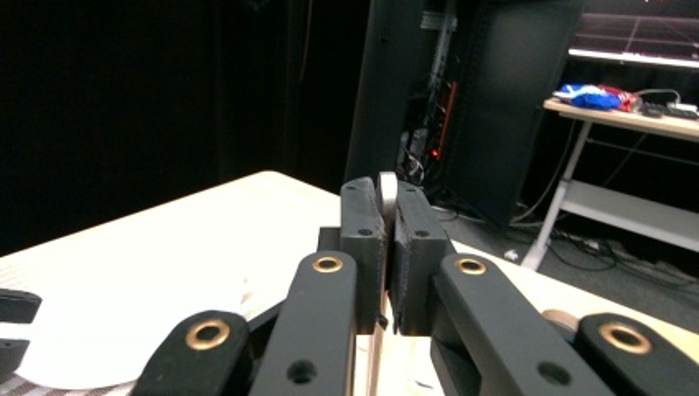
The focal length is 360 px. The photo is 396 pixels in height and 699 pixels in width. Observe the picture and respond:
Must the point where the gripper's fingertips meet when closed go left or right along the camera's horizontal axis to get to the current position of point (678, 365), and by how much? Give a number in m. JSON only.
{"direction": "right", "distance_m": 0.037}

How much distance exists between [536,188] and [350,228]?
6.590ft

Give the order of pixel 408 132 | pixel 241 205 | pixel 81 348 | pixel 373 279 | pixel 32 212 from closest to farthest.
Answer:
pixel 373 279, pixel 81 348, pixel 241 205, pixel 32 212, pixel 408 132

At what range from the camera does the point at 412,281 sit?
0.264 ft

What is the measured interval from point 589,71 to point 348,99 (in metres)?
1.086

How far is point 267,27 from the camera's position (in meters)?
1.396

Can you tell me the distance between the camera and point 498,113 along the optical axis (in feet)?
5.396

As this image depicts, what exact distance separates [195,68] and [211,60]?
0.071 m

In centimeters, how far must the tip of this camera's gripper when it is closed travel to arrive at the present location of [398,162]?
164.5

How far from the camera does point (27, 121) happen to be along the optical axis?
0.958m

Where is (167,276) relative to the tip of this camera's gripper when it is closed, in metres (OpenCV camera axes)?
(-0.211, 0.078, 0.287)

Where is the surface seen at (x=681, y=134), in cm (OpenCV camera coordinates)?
(98.2, -19.0, 104.4)

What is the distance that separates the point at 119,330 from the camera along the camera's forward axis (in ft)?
1.071

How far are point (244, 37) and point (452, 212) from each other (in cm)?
137.9

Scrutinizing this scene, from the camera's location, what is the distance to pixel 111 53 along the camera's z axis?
1059 millimetres

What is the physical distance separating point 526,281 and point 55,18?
1256 mm

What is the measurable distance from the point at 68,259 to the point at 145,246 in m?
0.084

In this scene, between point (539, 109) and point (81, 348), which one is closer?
point (81, 348)

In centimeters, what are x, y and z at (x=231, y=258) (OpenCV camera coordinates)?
(-14.6, 7.4, 45.0)

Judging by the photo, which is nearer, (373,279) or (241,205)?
(373,279)

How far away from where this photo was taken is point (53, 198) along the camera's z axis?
1.063m

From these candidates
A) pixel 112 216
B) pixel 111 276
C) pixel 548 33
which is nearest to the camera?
pixel 111 276

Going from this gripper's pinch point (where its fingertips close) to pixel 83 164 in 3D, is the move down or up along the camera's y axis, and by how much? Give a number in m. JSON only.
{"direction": "up", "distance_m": 0.116}

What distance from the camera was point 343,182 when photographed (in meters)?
1.568

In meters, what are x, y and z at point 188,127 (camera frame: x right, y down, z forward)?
(-0.586, -0.263, 1.317)

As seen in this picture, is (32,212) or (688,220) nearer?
(32,212)

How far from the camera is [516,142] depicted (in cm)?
152.4
